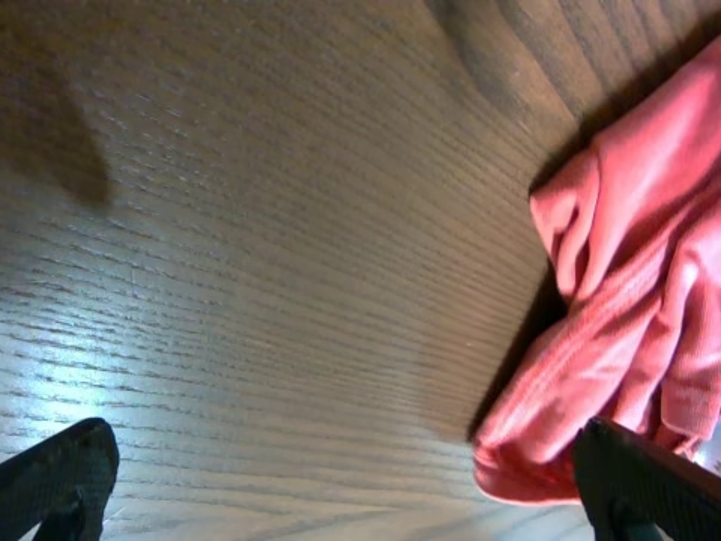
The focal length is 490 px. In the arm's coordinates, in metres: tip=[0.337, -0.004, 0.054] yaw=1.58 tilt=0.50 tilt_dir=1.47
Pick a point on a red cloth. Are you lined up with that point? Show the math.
Red cloth: pixel (679, 220)
Spot straight below the gripper: (238, 287)
Gap right in the picture ≈ 0.176 m
Gap up in the picture ≈ -0.002 m
Picture right, in the arm's axes = (cos(yaw), sin(yaw)) = (cos(1.58), sin(1.58)) = (-0.009, 1.000)
Picture up, in the arm's axes = (-sin(yaw), cos(yaw)) = (-1.000, -0.009)
Move = gap right × picture right + gap up × picture up = 0.176 × (-0.009, 1.000) + (-0.002) × (-1.000, -0.009) = (0.000, 0.176) m
Goal = tip + move = (0.337, -0.004) + (0.000, 0.176) = (0.337, 0.172) m
Distance to move = √(0.000² + 0.176²) = 0.176 m
Lined up (within 0.02 m)? 0.176 ≥ 0.02, so no
